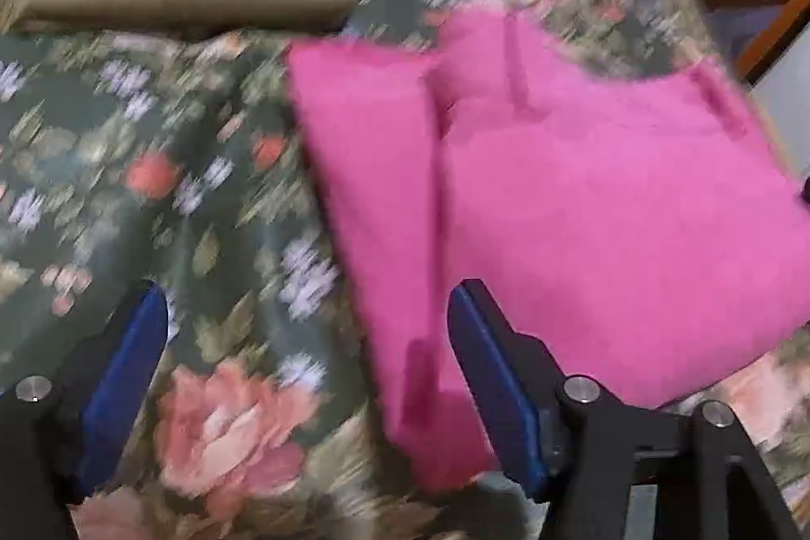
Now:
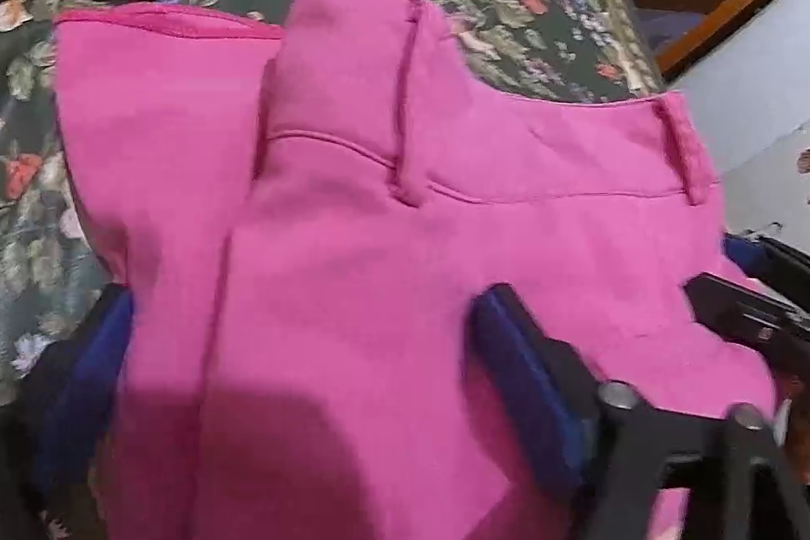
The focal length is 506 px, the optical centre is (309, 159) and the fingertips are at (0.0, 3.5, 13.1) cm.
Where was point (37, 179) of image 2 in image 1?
[285, 150]
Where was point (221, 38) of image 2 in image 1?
[401, 63]
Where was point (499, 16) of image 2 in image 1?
[586, 26]
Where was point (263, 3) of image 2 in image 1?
[415, 30]
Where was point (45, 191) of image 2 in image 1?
[293, 156]
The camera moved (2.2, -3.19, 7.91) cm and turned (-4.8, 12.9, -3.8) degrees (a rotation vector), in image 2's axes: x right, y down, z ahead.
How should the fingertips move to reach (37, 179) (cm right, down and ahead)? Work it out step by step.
Match in image 1: (285, 150)
Lens distortion: too large to triangulate
Depth ≈ 12.9 cm
Right of the camera ≈ -7.7 cm
Down from the camera ≈ 0.6 cm
From the fingertips = (right, down, depth) - fingertips = (-7.7, 0.6, 12.9) - (0.0, 3.5, 13.1) = (-7.7, -2.9, -0.2) cm
Is that point where the fingertips would close? no
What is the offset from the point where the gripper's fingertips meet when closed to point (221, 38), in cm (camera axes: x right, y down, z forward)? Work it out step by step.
Match in image 1: (401, 63)
Lens distortion: too large to triangulate
Depth ≈ 13.9 cm
Right of the camera = (x - centre x) × depth / focal length = (221 - 309) × 13.9 / 506 = -2.4 cm
Down from the camera = (y - centre y) × depth / focal length = (38 - 159) × 13.9 / 506 = -3.3 cm
From the fingertips = (right, down, depth) - fingertips = (-2.4, -3.3, 13.9) - (0.0, 3.5, 13.1) = (-2.4, -6.8, 0.8) cm
Is that point where the fingertips would close? no
